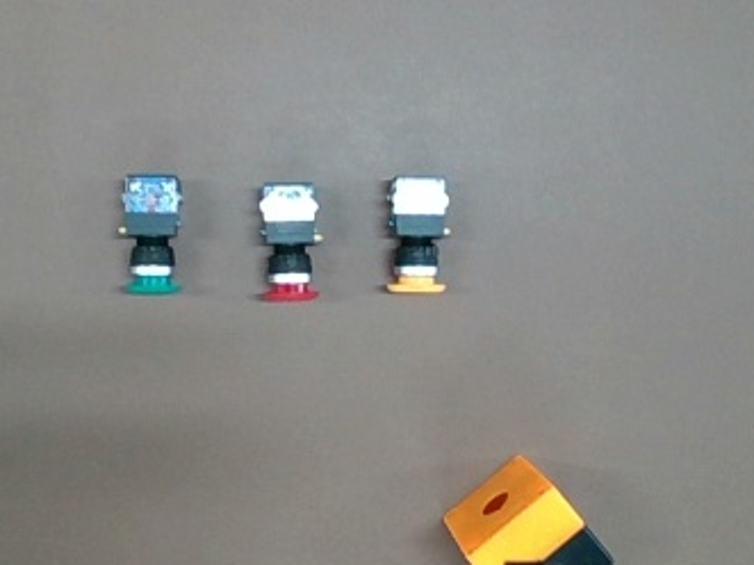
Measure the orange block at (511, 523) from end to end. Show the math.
True size ~ 7.0 cm
Endpoints: (469, 559), (555, 487)
Apparent size = sqrt((555 - 469)**2 + (559 - 487)**2) = 112 px
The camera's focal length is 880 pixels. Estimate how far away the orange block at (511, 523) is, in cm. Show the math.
Distance from the camera = focal length * true size / apparent size = 880 * 7.0 / 112 = 55.0 cm
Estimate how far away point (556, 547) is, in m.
0.55
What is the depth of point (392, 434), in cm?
61.7
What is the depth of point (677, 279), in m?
0.62
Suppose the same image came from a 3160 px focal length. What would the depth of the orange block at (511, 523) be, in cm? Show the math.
Distance from the camera = focal length * true size / apparent size = 3160 * 7.0 / 112 = 197.5 cm
